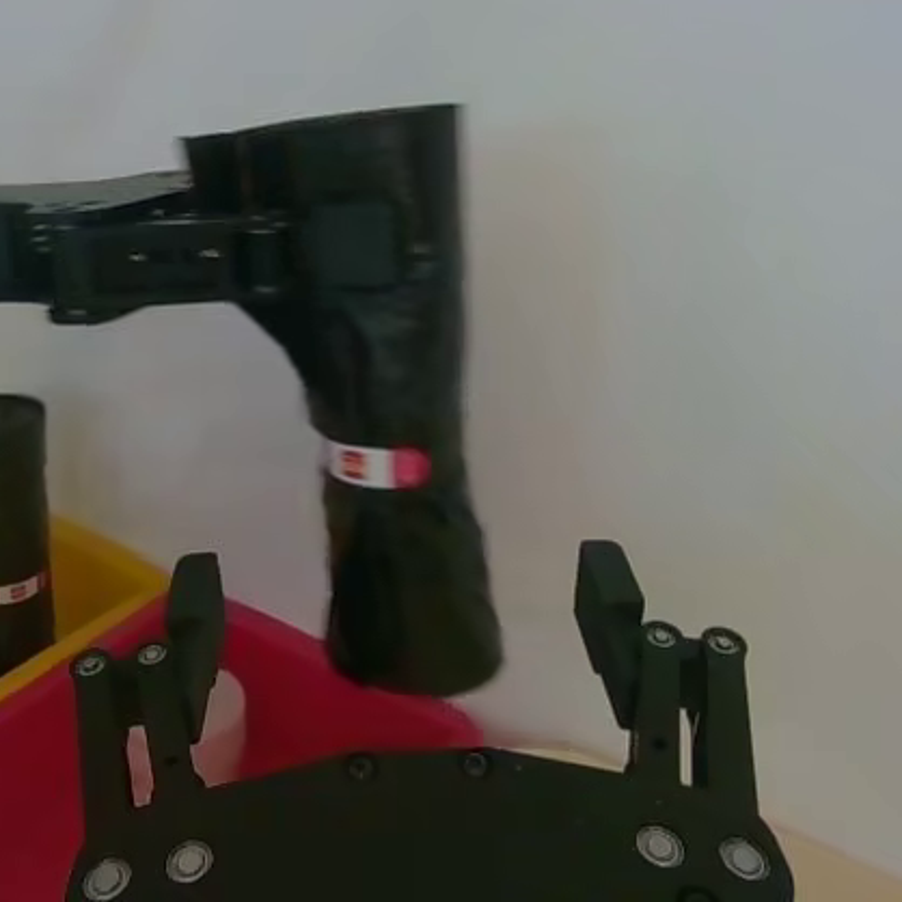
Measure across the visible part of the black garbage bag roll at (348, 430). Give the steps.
Real span ≈ 14.7 cm
Edge pixels: (320, 118), (371, 684)
Span in pixels = √((371 - 320)² + (684 - 118)²) = 568 px
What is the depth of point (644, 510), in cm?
32.0
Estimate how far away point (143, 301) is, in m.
0.187
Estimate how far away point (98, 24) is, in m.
0.395
